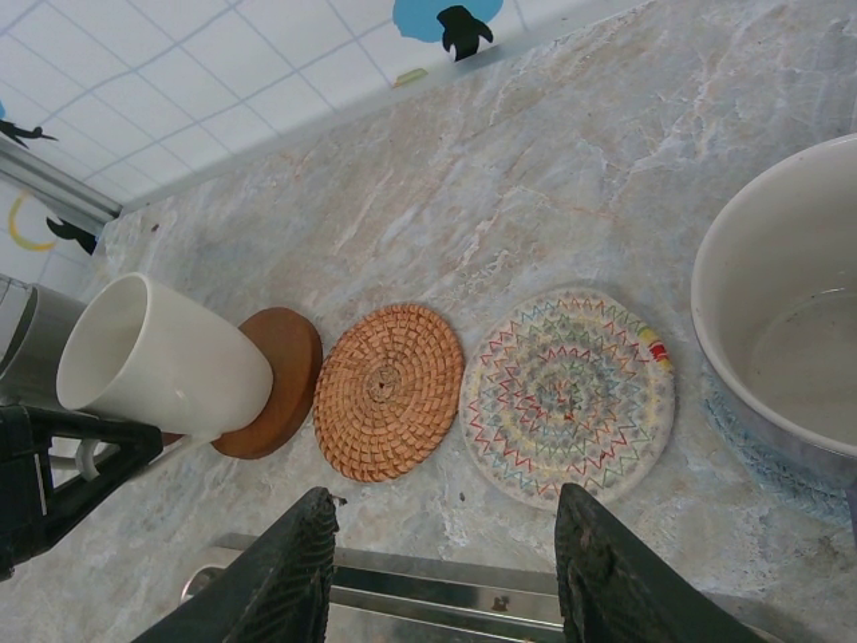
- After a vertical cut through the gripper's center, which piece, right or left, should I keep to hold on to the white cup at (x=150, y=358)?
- left
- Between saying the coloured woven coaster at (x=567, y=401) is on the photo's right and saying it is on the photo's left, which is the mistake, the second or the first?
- the second
